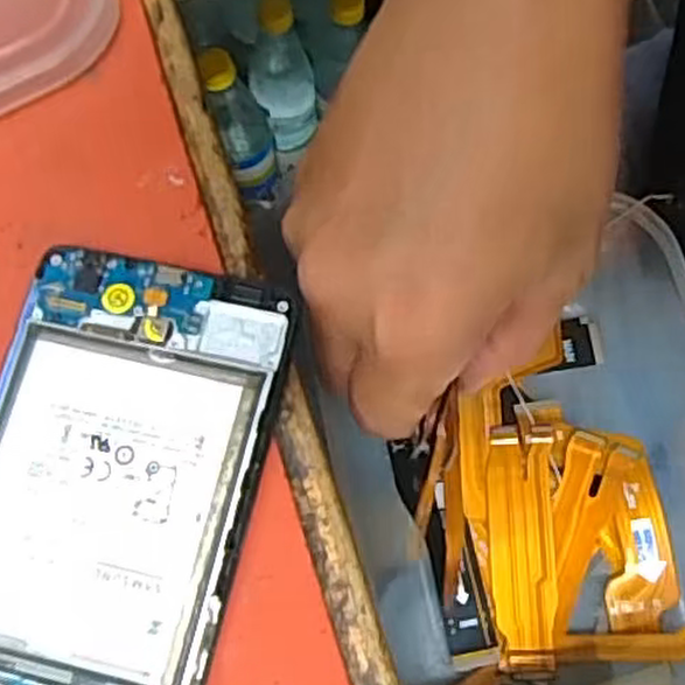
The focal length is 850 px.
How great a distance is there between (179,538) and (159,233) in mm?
86

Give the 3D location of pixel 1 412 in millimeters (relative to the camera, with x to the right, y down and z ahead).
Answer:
(-84, 18, 212)

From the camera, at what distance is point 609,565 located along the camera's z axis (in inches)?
12.21

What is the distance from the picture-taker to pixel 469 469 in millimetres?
326

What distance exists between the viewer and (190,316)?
22.2cm

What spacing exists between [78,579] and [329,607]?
2.37 inches

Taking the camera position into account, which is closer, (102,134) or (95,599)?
(95,599)

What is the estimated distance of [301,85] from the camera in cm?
84.0

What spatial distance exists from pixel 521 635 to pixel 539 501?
50mm

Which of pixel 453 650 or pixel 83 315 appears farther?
pixel 453 650

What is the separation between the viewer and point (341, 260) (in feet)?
0.702

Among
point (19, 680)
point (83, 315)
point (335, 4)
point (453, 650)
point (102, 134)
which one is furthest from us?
point (335, 4)

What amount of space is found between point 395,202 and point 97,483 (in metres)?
0.099

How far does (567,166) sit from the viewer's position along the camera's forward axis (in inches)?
7.97

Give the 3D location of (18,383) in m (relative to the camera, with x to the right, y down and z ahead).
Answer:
(-0.081, 0.011, 0.215)

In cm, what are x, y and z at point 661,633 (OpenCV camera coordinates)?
(11.5, 10.5, 29.8)

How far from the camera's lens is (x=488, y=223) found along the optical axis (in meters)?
0.202

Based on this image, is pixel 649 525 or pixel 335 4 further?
pixel 335 4

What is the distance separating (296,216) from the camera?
23.2 cm

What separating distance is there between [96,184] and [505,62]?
0.117m

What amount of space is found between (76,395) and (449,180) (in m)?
0.105

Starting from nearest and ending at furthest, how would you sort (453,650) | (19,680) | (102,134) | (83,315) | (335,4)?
(19,680), (83,315), (102,134), (453,650), (335,4)

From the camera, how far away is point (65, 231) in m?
0.241
